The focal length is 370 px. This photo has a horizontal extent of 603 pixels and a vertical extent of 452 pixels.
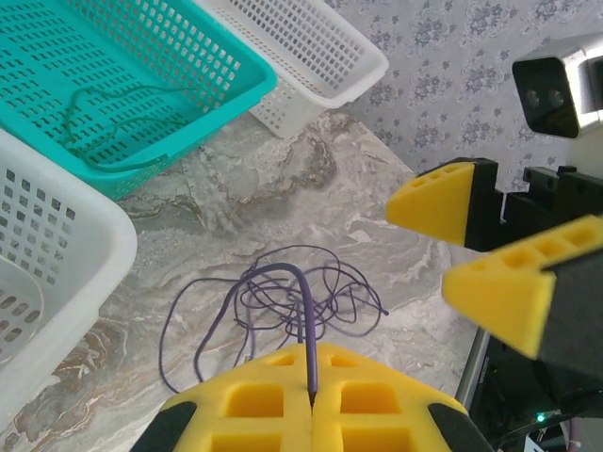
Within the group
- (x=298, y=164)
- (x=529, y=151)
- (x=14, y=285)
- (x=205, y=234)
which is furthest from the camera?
(x=529, y=151)

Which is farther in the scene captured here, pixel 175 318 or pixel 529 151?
pixel 529 151

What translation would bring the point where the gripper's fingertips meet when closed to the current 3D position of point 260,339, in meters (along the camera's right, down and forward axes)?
(-0.044, 0.070, 0.249)

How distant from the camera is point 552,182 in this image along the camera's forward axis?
8.16 inches

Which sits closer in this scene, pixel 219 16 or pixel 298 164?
pixel 219 16

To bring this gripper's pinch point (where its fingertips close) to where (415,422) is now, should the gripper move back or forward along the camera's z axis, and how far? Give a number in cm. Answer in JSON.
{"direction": "back", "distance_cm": 3.4}

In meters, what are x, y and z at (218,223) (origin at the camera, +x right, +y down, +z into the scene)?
(-0.093, -0.003, 0.392)

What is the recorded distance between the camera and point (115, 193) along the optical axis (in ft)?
0.987

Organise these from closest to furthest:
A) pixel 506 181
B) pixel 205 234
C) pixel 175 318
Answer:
pixel 175 318, pixel 205 234, pixel 506 181

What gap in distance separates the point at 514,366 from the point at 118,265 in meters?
0.431

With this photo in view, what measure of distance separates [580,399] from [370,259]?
25.1cm

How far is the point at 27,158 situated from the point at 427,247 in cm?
48.1

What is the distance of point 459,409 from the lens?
0.063 m

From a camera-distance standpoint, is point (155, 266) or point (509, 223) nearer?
point (509, 223)

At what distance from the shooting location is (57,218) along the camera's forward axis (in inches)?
9.21

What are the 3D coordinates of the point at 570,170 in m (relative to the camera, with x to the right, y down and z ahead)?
(0.139, -0.029, 0.192)

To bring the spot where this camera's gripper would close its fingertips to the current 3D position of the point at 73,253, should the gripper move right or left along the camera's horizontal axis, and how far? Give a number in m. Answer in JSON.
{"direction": "left", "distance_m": 0.157}

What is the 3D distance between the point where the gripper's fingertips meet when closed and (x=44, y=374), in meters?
0.149

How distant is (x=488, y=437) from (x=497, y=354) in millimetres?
109

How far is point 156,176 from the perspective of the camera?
1.273 feet

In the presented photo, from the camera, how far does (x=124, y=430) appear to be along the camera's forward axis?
256 mm

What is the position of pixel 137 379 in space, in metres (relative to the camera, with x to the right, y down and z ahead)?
(-0.128, 0.115, 0.277)

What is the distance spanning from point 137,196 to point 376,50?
446 mm

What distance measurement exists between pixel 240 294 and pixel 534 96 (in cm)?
28.1

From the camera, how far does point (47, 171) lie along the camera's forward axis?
222mm

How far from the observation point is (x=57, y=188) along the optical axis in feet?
0.731

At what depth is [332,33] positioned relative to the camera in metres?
0.611
